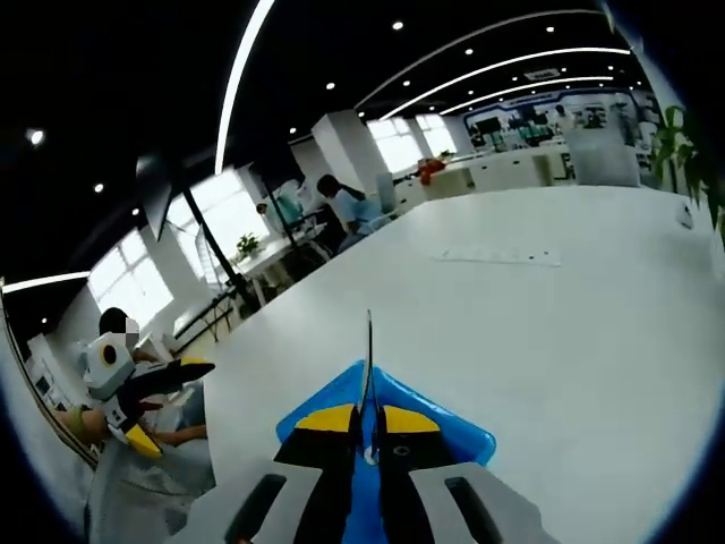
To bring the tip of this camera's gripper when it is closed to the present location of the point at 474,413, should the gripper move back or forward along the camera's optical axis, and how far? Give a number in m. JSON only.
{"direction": "forward", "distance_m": 0.060}

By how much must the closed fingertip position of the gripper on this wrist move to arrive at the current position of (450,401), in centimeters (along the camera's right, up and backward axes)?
(8.1, -5.0, -8.4)

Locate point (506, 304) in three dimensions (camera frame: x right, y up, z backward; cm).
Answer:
(19.4, -2.0, -28.7)

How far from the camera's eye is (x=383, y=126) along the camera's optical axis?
14.948 ft

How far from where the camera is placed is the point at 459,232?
22.77 inches

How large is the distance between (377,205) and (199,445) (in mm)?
2126

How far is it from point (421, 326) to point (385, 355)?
6.6cm

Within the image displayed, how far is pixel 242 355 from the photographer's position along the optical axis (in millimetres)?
492

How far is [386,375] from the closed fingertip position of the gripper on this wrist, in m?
0.081

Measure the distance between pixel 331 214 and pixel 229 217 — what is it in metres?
2.379

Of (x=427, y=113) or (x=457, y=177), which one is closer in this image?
(x=457, y=177)

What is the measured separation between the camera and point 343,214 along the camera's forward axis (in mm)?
2056

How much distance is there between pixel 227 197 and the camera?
3490mm

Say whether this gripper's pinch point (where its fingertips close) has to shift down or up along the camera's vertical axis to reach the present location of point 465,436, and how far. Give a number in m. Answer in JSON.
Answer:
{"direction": "down", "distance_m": 0.041}

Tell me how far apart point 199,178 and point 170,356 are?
3.146 meters

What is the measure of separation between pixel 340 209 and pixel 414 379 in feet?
6.468

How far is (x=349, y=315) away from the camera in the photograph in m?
0.449

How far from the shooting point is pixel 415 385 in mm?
248

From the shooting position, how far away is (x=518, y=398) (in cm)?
17.4

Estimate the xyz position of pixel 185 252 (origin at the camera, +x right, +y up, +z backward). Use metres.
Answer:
(-3.069, 0.646, -3.201)

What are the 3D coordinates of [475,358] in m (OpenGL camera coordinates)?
(0.123, -0.077, -0.240)

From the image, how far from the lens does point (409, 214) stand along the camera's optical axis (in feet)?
3.247

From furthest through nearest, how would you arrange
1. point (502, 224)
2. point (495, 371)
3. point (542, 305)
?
point (502, 224), point (542, 305), point (495, 371)

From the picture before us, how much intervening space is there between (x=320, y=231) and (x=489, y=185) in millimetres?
1827

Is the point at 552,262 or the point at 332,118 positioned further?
the point at 332,118

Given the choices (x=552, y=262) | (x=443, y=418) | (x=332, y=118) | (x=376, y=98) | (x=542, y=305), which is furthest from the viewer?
(x=376, y=98)

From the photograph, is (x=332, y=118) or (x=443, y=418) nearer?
(x=443, y=418)
